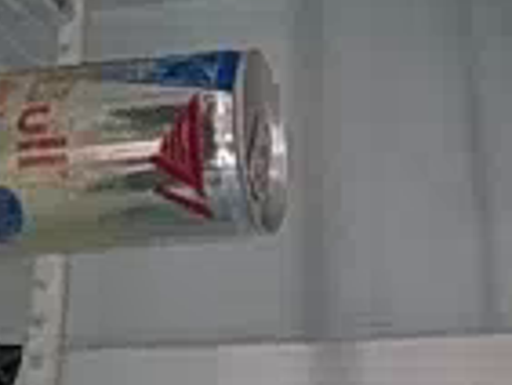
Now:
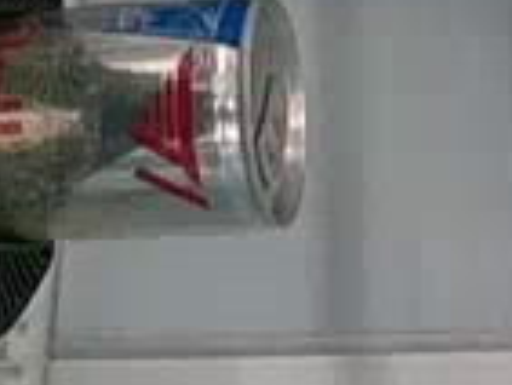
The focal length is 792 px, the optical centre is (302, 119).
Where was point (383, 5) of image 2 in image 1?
[351, 42]
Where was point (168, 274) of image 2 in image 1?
[166, 275]
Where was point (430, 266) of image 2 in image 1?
[392, 266]
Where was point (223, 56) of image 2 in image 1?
[221, 100]
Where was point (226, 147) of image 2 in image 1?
[226, 170]
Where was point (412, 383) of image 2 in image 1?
[376, 363]
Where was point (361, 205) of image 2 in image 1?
[333, 214]
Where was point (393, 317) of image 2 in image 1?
[361, 310]
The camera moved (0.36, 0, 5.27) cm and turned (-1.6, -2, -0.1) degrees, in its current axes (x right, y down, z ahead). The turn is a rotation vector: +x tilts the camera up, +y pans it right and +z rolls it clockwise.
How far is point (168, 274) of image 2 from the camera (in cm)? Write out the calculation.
In image 1: (166, 275)
Lens distortion: small
Corrected for the turn = (166, 275) rotated by (1.6, 2, 0.1) degrees = (195, 251)
Disparity in x = 195 − 168 = 27 px
Pixels from centre = 195 − 302 = -107 px
Depth = (focal length × move right − pixels from centre × move ahead) / disparity = (792 × 0.36 − (-107) × 5.27) / 27 = (285.12 − (-563.89)) / 27 = 849.01 / 27 = 31.4 cm
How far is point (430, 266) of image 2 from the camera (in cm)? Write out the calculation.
In image 1: (392, 266)
Lens distortion: small
Corrected for the turn = (392, 266) rotated by (1.6, 2, 0.1) degrees = (419, 244)
Disparity in y = 244 − 266 = -22 px
Pixels from centre = 244 − 119 = 125 px
Depth = (focal length × move down − pixels from centre × move ahead) / disparity = (792 × 0 − 125 × 5.27) / (-22) = (0 − 658.75) / (-22) = -658.75 / (-22) = 29.9 cm
